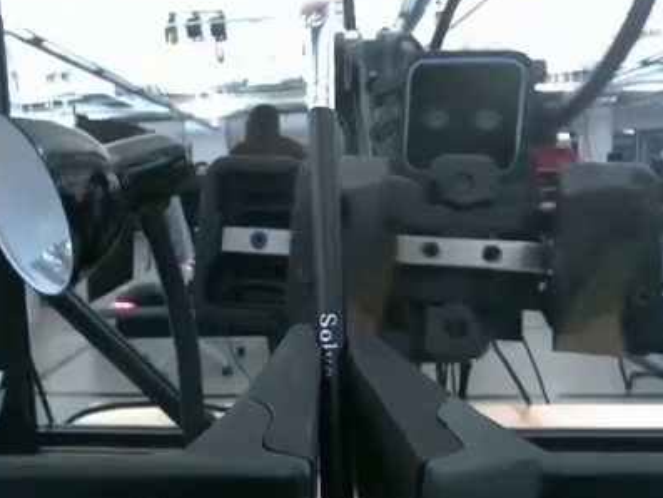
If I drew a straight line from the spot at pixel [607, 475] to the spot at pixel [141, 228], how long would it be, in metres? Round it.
My estimate is 0.43 m.
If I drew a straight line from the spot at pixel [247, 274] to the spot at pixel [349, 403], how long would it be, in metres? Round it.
My estimate is 0.11 m.
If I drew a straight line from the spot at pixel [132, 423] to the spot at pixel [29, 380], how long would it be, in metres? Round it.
My estimate is 0.13 m.
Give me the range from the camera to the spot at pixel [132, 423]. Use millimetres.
I'd estimate 590 mm.
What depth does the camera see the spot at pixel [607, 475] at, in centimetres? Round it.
4 cm, roughly.
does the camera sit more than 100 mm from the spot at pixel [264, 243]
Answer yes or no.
Yes.
